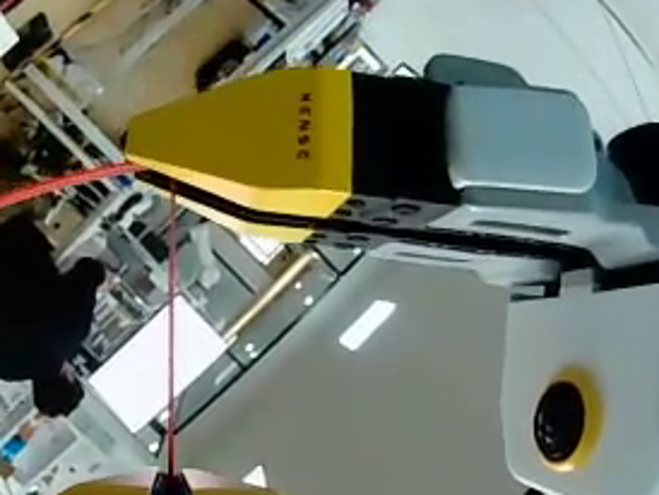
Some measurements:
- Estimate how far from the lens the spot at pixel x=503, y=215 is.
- about 0.10 meters
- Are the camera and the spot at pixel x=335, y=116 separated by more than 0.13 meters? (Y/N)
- N
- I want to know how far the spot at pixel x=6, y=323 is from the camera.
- about 1.33 meters
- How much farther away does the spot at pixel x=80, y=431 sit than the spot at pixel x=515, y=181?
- about 3.89 meters
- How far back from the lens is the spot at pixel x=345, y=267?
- about 6.70 meters
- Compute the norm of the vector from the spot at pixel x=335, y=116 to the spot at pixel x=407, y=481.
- about 2.65 meters
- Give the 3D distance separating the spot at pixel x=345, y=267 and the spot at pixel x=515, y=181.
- about 6.62 meters
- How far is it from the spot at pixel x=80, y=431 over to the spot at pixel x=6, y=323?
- about 3.26 meters
